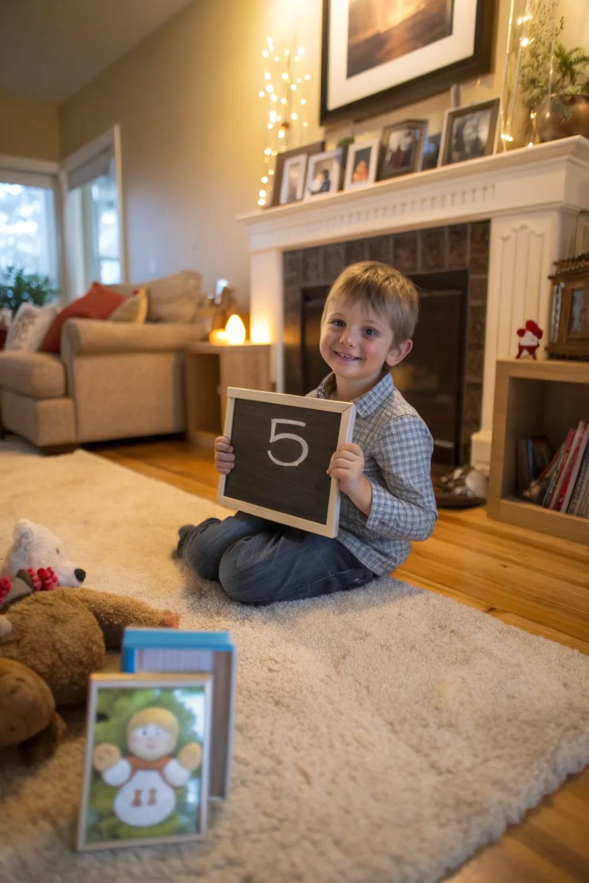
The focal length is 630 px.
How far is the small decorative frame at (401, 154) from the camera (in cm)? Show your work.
Opposite edges: (405, 120), (396, 177)
Actual span ~ 23.6 cm
Span in pixels = sqrt((405 - 396)**2 + (177 - 120)**2) = 58 px
Distance from the camera = focal length * actual span / span in pixels = 630 * 23.6 / 58 = 256.3 cm
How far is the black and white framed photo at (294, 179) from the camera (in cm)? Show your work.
Opposite edges: (296, 155), (289, 204)
Actual span ~ 24.6 cm
Span in pixels = sqrt((296 - 289)**2 + (204 - 155)**2) = 49 px
Distance from the camera = focal length * actual span / span in pixels = 630 * 24.6 / 49 = 316.3 cm
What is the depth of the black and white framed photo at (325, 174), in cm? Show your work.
Opposite edges: (341, 148), (304, 199)
Actual span ~ 29.3 cm
Span in pixels = sqrt((341 - 304)**2 + (199 - 148)**2) = 63 px
Distance from the camera = focal length * actual span / span in pixels = 630 * 29.3 / 63 = 293.0 cm
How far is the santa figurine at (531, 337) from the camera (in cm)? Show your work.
Opposite edges: (532, 320), (532, 359)
Actual span ~ 12.8 cm
Span in pixels = 359 - 320 = 39 px
Distance from the camera = focal length * actual span / span in pixels = 630 * 12.8 / 39 = 206.8 cm
